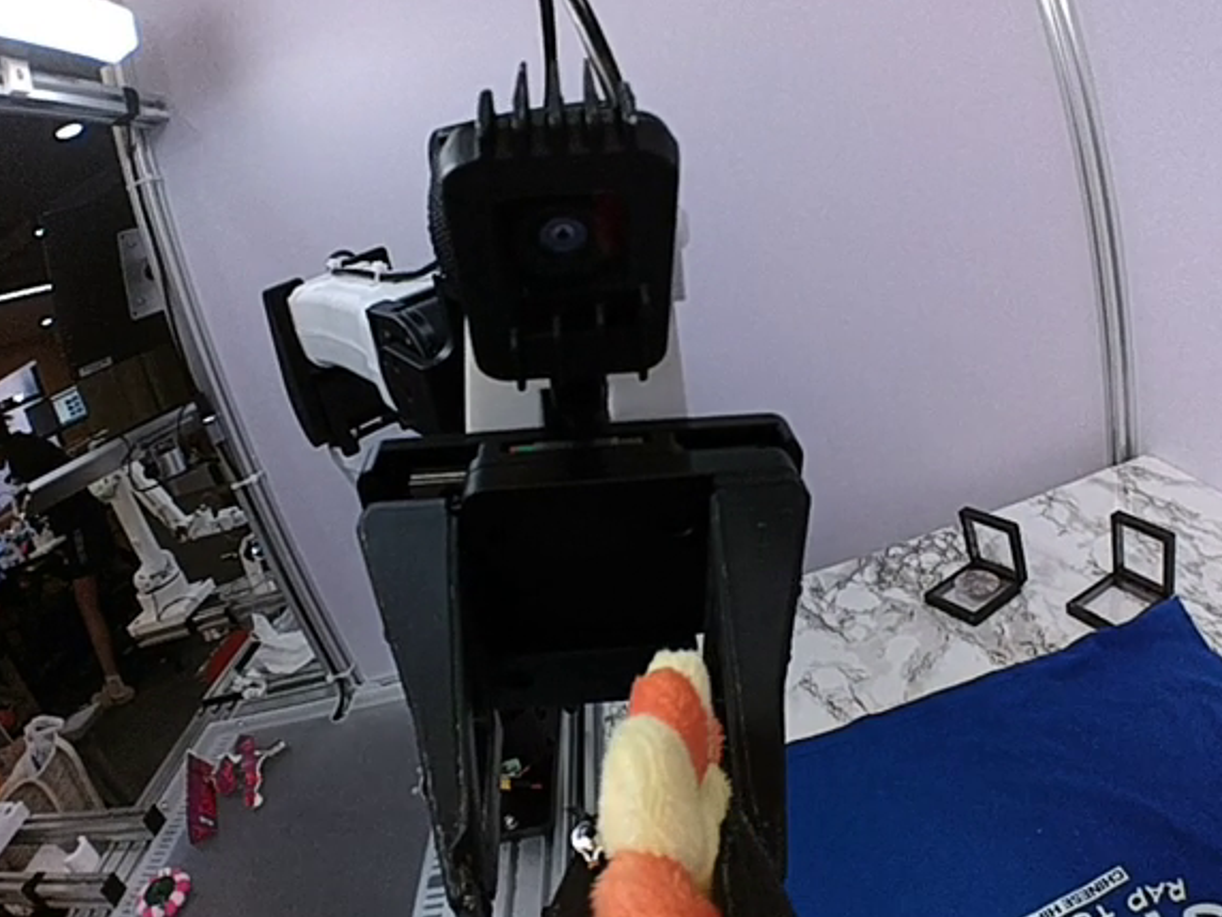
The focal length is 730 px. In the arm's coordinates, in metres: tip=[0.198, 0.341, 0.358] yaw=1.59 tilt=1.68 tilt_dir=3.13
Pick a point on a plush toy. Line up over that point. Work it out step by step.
Plush toy: at (663, 789)
Spot straight below the gripper: below the picture
Error right in the picture ~ 0.007 m
Error up in the picture ~ -0.017 m (as if seen from straight overhead; perspective puts the point's pixel above the landing spot)
Picture right, in the arm's axes = (cos(yaw), sin(yaw)) = (cos(1.59), sin(1.59)) = (-0.019, 1.000)
Picture up, in the arm's axes = (-sin(yaw), cos(yaw)) = (-1.000, -0.019)
Move = error right * picture right + error up * picture up = 0.007 * (-0.019, 1.000) + (-0.017) * (-1.000, -0.019) = (0.017, 0.007) m
Target = tip + move = (0.198, 0.341) + (0.017, 0.007) = (0.215, 0.348) m
Distance to move = sqrt(0.017**2 + 0.007**2) = 0.018 m
Lined up before the move (within 0.02 m)? 0.018 < 0.02, so yes
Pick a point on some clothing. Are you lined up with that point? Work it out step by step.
Clothing: at (1105, 811)
Spot straight below the gripper: below the picture
Error right in the picture ~ 0.210 m
Error up in the picture ~ 0.216 m
Picture right, in the arm's axes = (cos(yaw), sin(yaw)) = (cos(1.59), sin(1.59)) = (-0.019, 1.000)
Picture up, in the arm's axes = (-sin(yaw), cos(yaw)) = (-1.000, -0.019)
Move = error right * picture right + error up * picture up = 0.210 * (-0.019, 1.000) + 0.216 * (-1.000, -0.019) = (-0.220, 0.206) m
Target = tip + move = (0.198, 0.341) + (-0.220, 0.206) = (-0.022, 0.547) m
Distance to move = sqrt((-0.220)**2 + 0.206**2) = 0.301 m
Lined up (within 0.02 m)? 0.301 >= 0.02, so no
